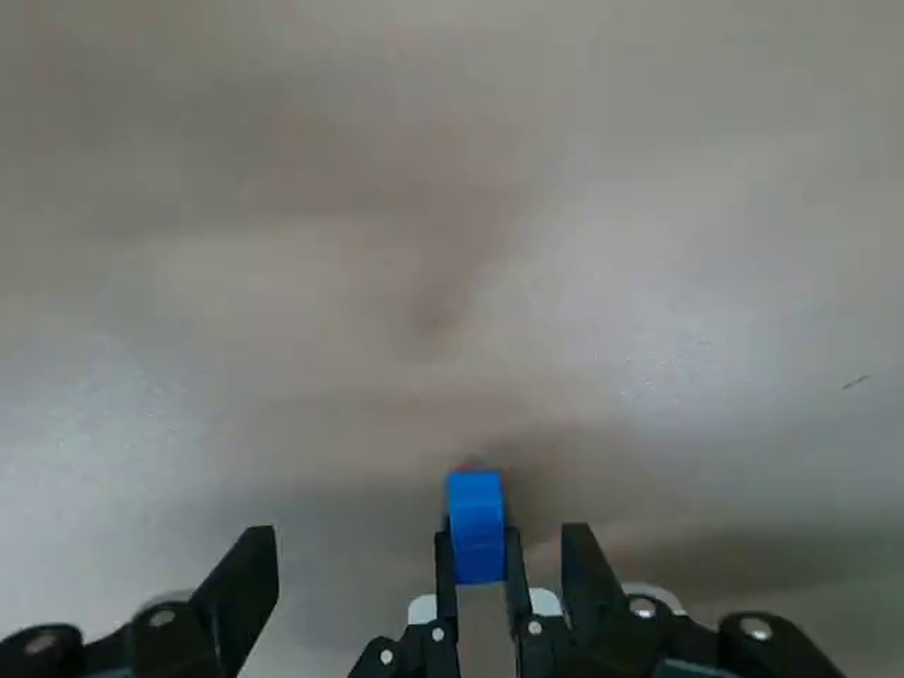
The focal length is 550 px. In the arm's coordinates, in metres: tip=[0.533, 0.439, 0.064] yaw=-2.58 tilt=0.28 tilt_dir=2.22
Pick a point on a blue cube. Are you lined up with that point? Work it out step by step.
Blue cube: at (478, 510)
Where the gripper would land: (428, 427)
Error right in the picture ≈ 0.017 m
Error up in the picture ≈ -0.016 m
Picture right, in the arm's axes = (cos(yaw), sin(yaw)) = (cos(-2.58), sin(-2.58)) = (-0.846, -0.533)
Picture up, in the arm's axes = (-sin(yaw), cos(yaw)) = (0.533, -0.846)
Move = error right × picture right + error up × picture up = 0.017 × (-0.846, -0.533) + (-0.016) × (0.533, -0.846) = (-0.023, 0.004) m
Goal = tip + move = (0.533, 0.439) + (-0.023, 0.004) = (0.510, 0.443) m
Length of the move = √((-0.023)² + 0.004²) = 0.023 m
Lined up (within 0.02 m)? 0.023 ≥ 0.02, so no
